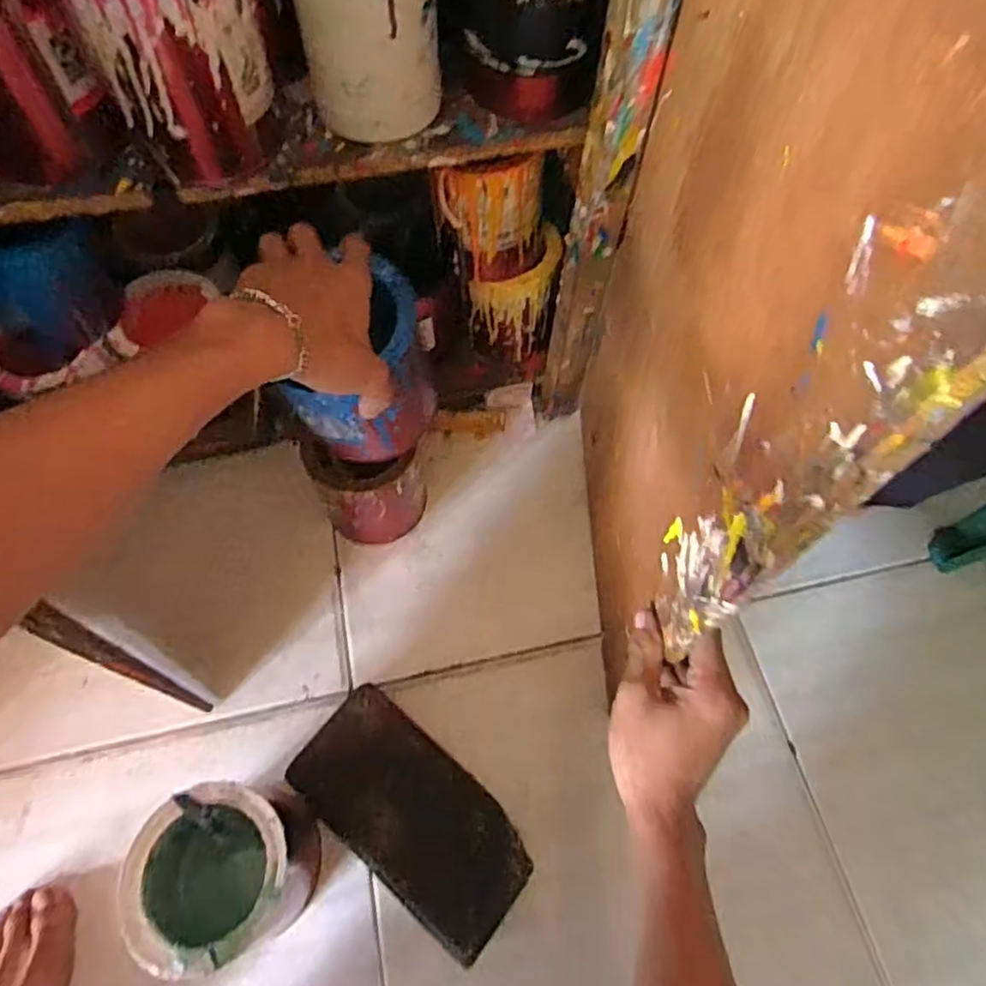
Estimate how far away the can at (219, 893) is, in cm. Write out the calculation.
Edges: (118, 880), (318, 880)
Actual size ≈ 15.4 cm
Size in the image = 318 − 118 = 200 px
Focal length ≈ 670 px
Distance = focal length × actual size ÷ size in the image = 670 × 15.4 ÷ 200 = 51.6 cm
